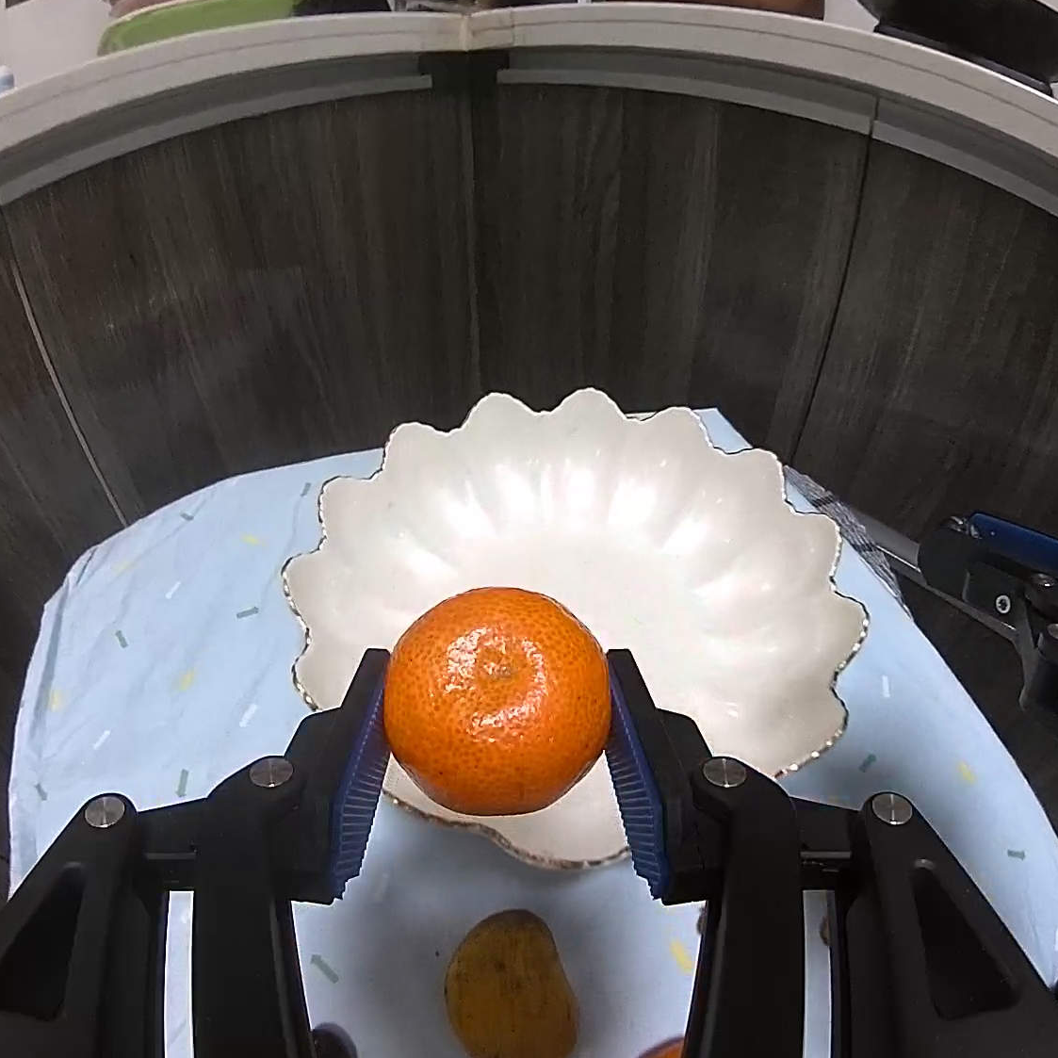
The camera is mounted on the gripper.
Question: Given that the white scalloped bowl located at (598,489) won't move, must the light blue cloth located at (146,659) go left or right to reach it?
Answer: right

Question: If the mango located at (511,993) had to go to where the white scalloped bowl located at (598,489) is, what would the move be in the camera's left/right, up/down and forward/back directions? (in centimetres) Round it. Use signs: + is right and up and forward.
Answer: (6, 19, 21)

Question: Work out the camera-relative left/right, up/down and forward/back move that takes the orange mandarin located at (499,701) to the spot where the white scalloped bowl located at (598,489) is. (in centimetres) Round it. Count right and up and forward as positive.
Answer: (7, 5, 28)

